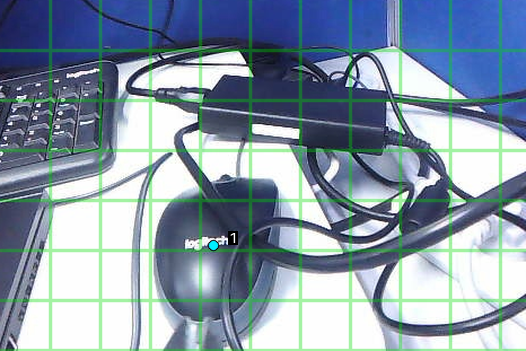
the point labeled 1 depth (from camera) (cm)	23.0
